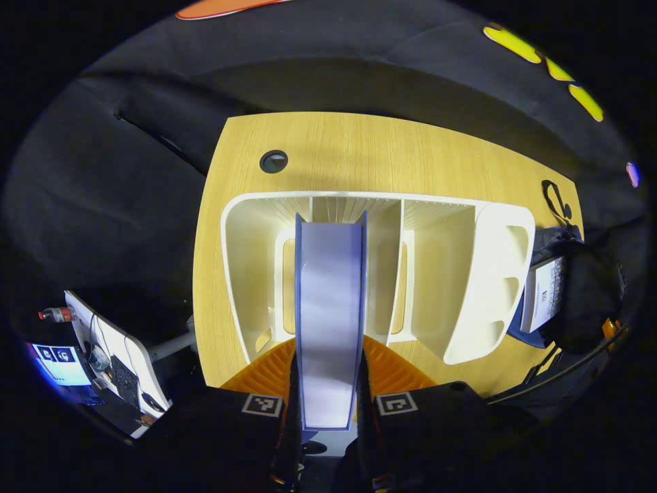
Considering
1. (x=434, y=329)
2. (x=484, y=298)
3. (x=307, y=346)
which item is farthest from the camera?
(x=434, y=329)

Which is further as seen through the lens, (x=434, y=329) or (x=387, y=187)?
(x=387, y=187)

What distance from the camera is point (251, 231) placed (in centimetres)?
24.3

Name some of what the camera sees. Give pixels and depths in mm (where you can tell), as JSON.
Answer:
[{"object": "book", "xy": [329, 315], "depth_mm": 115}, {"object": "bookshelf", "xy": [373, 273]}]

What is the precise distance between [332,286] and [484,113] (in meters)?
0.503

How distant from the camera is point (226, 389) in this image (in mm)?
66

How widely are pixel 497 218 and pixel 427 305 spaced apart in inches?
7.24

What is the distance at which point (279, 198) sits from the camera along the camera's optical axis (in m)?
0.188

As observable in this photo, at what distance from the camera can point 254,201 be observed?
0.632 ft

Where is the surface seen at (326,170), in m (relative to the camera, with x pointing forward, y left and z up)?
(0.364, 0.003, 0.154)

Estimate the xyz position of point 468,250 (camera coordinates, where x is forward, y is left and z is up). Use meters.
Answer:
(0.197, -0.149, -0.005)

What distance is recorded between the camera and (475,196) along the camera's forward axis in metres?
0.361

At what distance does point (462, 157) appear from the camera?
36.8cm

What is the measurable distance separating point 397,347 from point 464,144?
0.519 meters

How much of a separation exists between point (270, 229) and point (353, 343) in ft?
0.780

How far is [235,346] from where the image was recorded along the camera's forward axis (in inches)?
13.38

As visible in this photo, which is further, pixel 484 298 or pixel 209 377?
pixel 209 377

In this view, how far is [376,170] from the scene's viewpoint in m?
0.365
